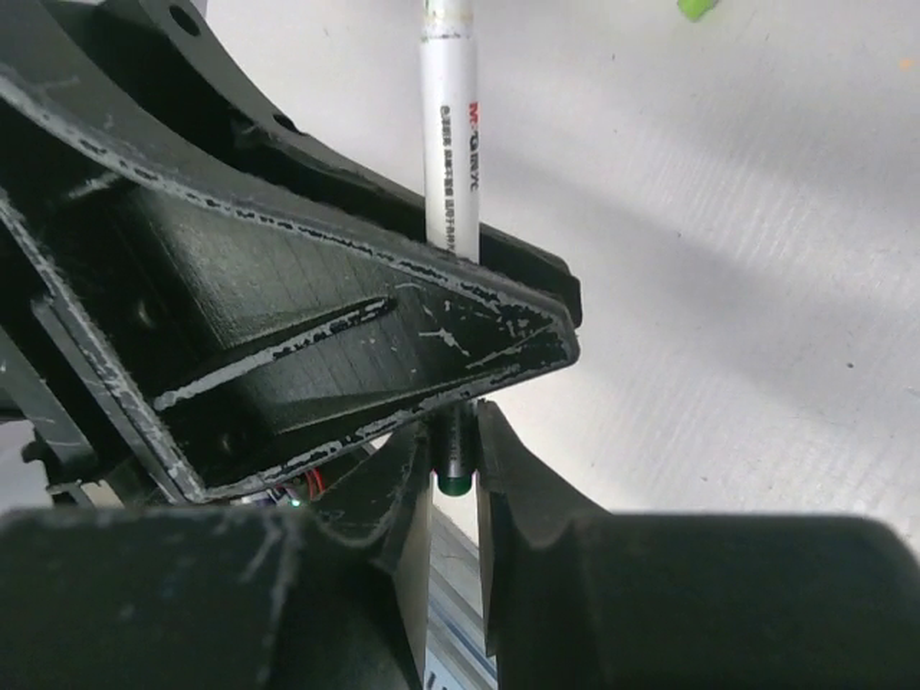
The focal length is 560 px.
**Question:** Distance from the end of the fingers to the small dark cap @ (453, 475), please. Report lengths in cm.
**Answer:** 2.4

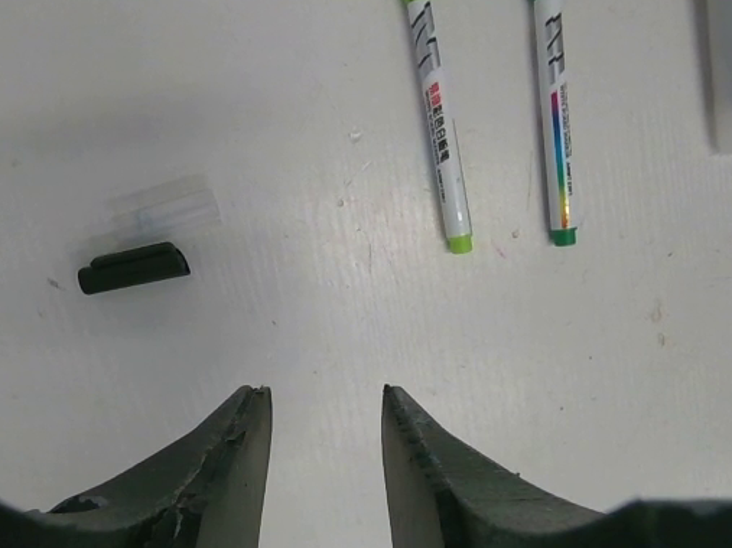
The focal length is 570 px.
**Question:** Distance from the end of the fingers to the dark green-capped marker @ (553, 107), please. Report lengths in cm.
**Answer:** 16.5

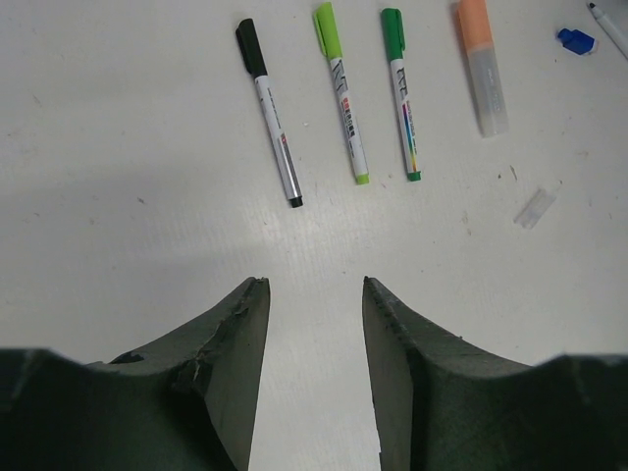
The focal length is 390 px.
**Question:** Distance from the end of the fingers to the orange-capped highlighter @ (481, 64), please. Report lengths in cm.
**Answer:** 28.2

